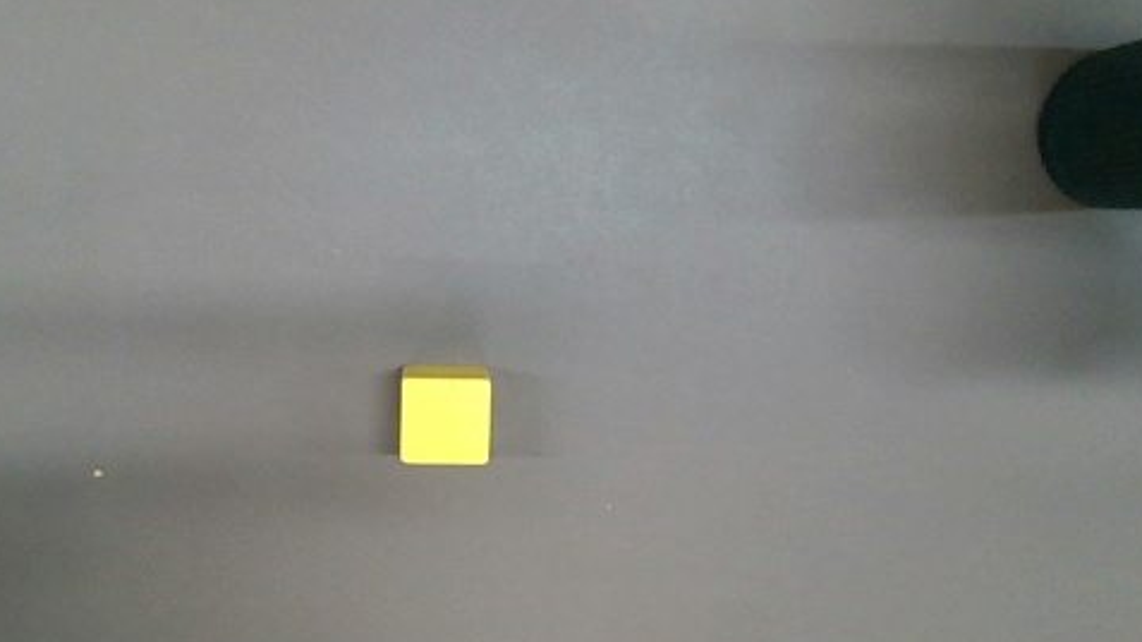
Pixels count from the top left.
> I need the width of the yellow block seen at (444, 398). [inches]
Roughly 1.9 inches.
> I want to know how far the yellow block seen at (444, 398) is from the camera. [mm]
Roughly 516 millimeters.
